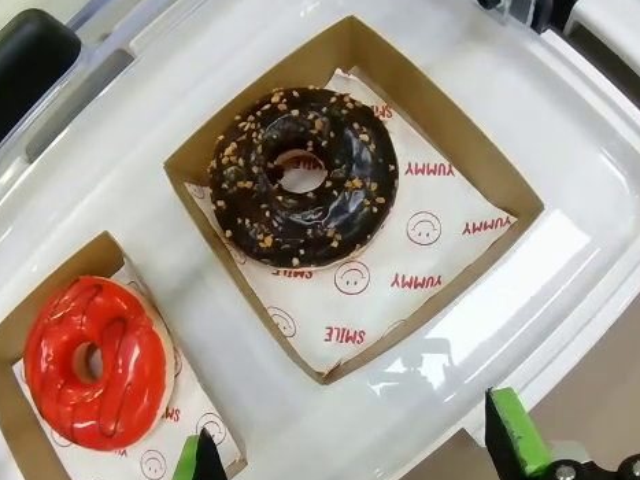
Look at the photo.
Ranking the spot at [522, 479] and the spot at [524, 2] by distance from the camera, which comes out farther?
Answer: spot at [524, 2]
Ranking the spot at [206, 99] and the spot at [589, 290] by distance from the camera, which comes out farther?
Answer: spot at [206, 99]
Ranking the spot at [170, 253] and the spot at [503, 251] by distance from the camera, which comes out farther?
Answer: spot at [170, 253]
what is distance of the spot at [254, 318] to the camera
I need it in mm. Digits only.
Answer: 250
